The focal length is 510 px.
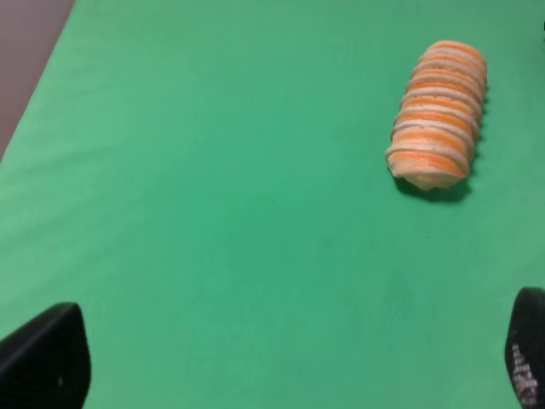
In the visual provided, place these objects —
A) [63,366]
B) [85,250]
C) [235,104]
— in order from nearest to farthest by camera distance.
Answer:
[63,366] → [85,250] → [235,104]

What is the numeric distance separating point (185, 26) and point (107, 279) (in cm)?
25.4

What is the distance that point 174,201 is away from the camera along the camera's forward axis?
392 mm

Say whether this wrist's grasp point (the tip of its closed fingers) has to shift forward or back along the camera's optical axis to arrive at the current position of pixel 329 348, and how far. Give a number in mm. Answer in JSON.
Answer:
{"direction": "forward", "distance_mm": 217}

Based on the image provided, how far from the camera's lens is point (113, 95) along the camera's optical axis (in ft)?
1.441

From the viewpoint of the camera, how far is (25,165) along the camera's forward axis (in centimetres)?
40.0

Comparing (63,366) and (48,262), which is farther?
(48,262)

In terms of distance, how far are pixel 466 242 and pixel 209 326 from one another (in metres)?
0.196

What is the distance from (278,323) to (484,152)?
8.80 inches

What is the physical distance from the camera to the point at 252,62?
1.536 ft

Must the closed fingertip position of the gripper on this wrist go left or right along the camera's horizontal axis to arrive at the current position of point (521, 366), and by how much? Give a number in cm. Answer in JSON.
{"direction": "right", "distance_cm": 5.2}

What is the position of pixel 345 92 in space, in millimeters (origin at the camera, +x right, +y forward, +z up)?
(60, 456, 101)

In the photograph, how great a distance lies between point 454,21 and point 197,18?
0.247 metres

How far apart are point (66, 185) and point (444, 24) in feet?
1.231

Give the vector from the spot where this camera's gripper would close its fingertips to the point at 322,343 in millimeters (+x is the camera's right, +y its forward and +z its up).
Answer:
(27, 219, -60)

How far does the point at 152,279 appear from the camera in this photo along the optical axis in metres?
0.360

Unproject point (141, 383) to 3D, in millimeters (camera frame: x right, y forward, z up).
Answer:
(-84, 324, -110)

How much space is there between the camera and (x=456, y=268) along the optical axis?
1.225 ft

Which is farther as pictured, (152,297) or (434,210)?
(434,210)

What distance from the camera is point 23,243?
1.208 feet

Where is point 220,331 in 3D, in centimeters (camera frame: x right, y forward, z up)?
(-3.7, 34.4, -8.2)

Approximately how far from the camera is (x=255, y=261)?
14.58 inches

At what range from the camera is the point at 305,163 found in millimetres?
416

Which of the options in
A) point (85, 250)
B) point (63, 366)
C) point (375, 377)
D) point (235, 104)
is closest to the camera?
point (63, 366)

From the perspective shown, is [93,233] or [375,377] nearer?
[375,377]

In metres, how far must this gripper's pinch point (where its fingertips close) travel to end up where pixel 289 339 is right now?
0.226

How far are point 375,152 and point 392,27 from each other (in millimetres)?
151
